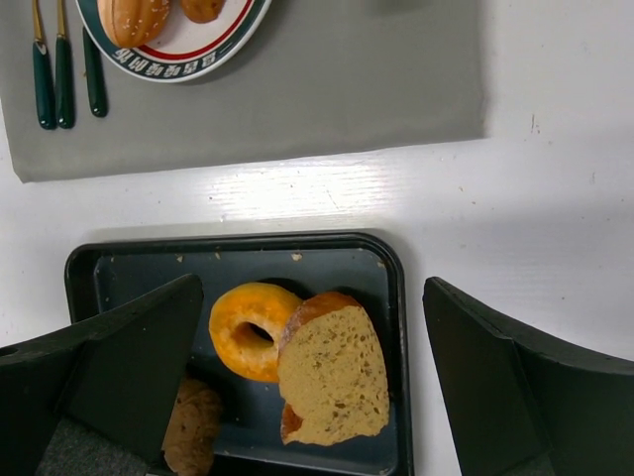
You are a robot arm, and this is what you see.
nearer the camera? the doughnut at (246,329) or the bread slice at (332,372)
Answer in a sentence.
Measured from the camera, the closer of the doughnut at (246,329) and the bread slice at (332,372) is the bread slice.
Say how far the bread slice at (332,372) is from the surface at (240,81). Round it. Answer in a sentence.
The bread slice at (332,372) and the surface at (240,81) are 25 centimeters apart.
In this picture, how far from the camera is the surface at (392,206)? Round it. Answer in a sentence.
From where the picture was taken, the surface at (392,206) is about 31 centimeters away.
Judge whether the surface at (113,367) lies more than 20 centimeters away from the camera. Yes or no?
no
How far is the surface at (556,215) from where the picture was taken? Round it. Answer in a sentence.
In this image, the depth of the surface at (556,215) is roughly 28 centimeters.
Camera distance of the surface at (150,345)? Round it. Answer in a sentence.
In camera coordinates, the surface at (150,345) has a depth of 11 centimeters.
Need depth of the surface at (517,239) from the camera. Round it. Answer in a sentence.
The depth of the surface at (517,239) is 29 centimeters.
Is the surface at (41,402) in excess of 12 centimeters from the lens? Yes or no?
no
